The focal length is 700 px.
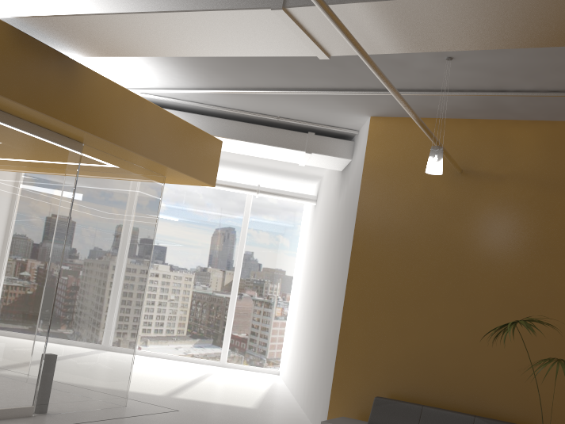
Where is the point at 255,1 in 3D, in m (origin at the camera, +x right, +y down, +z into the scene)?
(-0.22, -1.69, 5.71)

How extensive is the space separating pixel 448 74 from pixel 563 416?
4202 mm

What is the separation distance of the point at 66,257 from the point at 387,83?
4530 mm

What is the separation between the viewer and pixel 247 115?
1086 centimetres

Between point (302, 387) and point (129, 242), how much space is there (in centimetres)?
467

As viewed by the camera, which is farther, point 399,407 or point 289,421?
point 289,421

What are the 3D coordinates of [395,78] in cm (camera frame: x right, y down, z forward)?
(132, -155, 821)

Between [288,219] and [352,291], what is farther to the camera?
[288,219]

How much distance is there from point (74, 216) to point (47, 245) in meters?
0.53

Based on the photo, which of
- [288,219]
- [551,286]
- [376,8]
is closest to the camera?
[376,8]

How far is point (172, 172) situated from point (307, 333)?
15.4 feet

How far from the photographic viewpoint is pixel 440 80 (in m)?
8.03

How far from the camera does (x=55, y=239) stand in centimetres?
833

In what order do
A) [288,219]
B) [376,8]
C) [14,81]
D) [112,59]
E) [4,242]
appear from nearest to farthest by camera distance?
[376,8], [14,81], [4,242], [112,59], [288,219]

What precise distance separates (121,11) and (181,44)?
28.1 inches

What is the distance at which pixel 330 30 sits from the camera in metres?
5.90

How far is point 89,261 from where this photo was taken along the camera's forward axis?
349 inches

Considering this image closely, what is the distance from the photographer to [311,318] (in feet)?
42.1

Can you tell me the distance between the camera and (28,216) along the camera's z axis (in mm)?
7942

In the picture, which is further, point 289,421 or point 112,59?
point 289,421

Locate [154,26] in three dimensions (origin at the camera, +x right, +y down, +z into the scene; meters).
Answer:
(-1.16, -1.68, 6.47)

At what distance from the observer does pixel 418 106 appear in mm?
9100

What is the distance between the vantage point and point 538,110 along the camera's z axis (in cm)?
851
